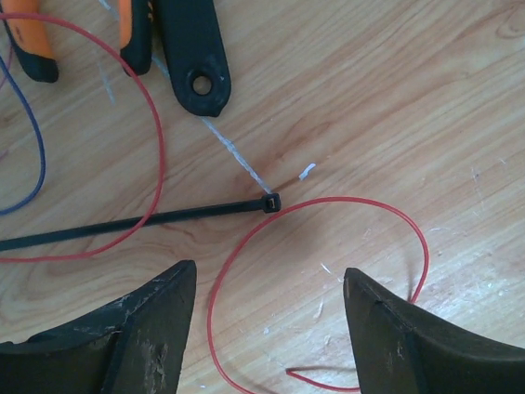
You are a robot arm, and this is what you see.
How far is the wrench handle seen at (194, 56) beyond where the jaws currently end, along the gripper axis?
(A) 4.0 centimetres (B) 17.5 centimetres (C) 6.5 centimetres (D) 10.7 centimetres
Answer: C
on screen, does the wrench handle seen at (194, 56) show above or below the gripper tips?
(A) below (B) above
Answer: B
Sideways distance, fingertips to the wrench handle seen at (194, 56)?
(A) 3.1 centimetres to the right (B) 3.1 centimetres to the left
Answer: B
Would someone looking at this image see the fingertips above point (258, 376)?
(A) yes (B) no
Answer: A
